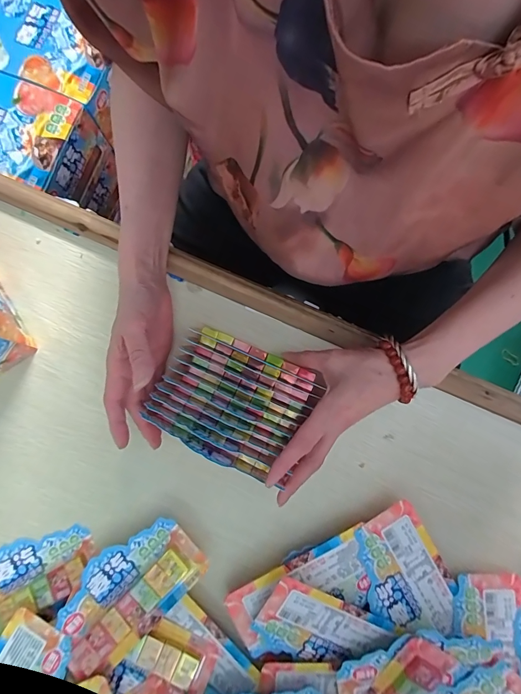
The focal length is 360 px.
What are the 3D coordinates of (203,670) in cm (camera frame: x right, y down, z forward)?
(-5.1, 28.9, 32.4)

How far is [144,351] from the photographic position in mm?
299

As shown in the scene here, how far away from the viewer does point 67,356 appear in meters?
0.379

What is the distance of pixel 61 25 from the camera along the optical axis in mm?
459

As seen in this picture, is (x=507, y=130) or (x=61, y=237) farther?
(x=61, y=237)

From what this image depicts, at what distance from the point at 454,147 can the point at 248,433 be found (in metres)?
0.265

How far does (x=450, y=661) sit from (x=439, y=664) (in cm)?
1.1

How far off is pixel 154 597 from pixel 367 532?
199 mm

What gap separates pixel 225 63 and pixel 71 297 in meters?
0.290

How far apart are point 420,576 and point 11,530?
0.393 meters

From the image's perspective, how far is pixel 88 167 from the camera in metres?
0.501

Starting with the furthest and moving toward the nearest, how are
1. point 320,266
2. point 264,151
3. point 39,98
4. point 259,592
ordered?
point 39,98 → point 259,592 → point 320,266 → point 264,151

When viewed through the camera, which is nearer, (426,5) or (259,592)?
(426,5)

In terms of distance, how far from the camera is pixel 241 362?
348 millimetres

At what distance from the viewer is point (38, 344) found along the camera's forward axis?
1.256ft

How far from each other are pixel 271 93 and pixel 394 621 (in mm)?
427

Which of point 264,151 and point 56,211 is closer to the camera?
point 264,151

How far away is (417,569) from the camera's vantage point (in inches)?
13.30

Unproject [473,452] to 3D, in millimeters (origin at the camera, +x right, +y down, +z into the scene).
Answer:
(225, 110, 382)

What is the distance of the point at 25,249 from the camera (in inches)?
15.67

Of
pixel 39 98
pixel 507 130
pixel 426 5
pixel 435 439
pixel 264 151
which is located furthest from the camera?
pixel 39 98

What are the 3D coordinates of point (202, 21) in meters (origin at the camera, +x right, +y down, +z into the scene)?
(-0.031, -0.173, 0.187)

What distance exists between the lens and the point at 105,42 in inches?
9.74
